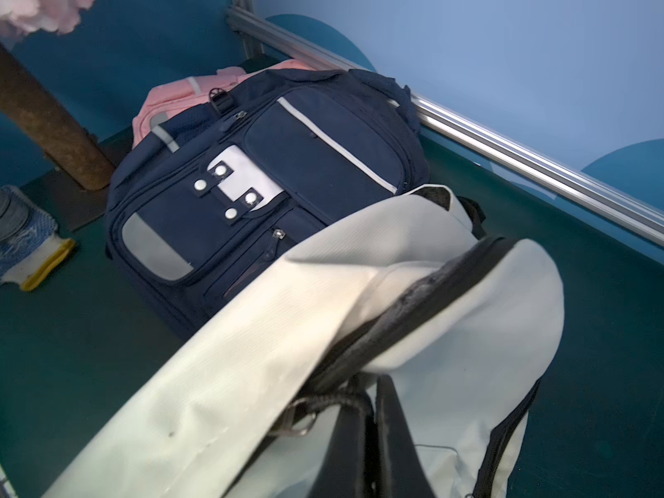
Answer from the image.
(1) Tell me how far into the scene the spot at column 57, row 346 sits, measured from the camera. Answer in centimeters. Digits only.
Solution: 39.4
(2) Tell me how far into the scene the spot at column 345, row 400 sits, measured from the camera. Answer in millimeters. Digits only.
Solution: 82
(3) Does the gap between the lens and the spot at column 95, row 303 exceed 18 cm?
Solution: Yes
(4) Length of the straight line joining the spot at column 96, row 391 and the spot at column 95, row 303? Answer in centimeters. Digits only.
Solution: 11.5
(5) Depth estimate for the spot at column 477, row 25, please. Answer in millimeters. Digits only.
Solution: 403
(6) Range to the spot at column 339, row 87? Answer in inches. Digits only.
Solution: 18.3
